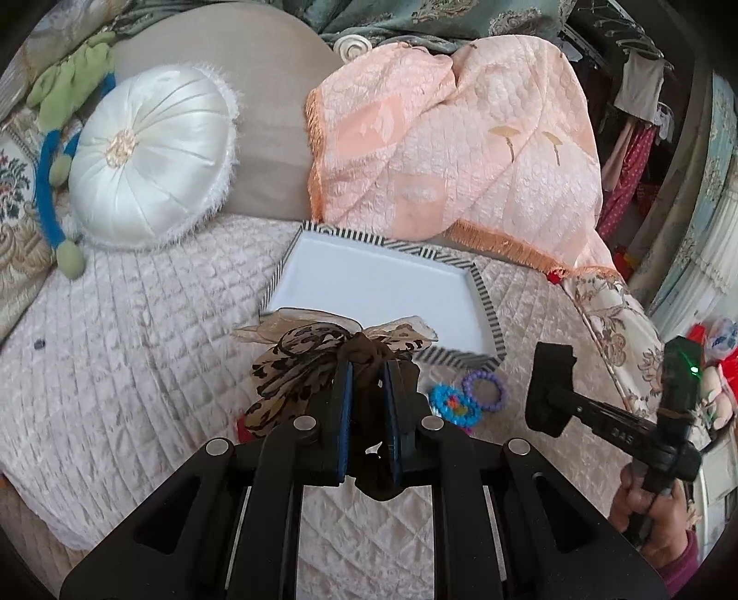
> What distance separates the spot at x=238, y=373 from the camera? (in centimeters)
It's 29.1 centimeters away.
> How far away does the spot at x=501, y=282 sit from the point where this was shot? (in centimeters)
I'd say 56.0 centimeters.
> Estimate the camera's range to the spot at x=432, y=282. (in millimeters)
Maybe 491 millimeters.
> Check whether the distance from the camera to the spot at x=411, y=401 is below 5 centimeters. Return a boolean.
false
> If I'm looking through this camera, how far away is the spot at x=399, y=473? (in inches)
2.5 inches from the camera.
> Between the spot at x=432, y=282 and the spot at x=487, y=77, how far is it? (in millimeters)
It comes to 529 millimeters.
